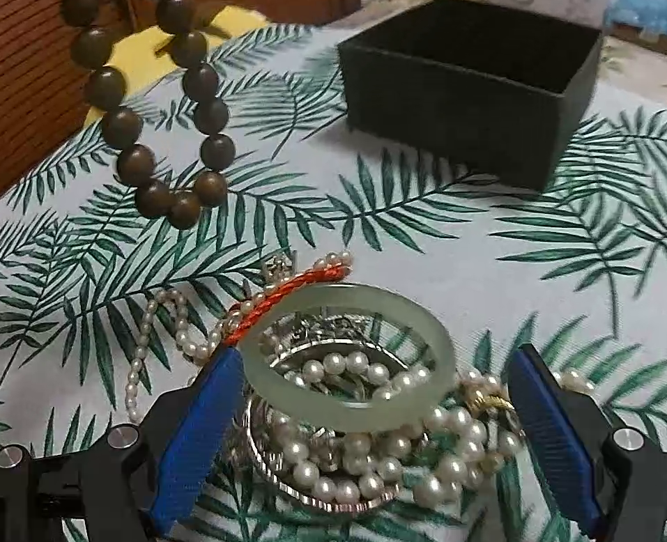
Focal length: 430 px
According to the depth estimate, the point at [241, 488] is thirteen centimetres from the camera.
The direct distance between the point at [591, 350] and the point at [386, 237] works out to ten centimetres.
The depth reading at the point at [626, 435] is seven centimetres.
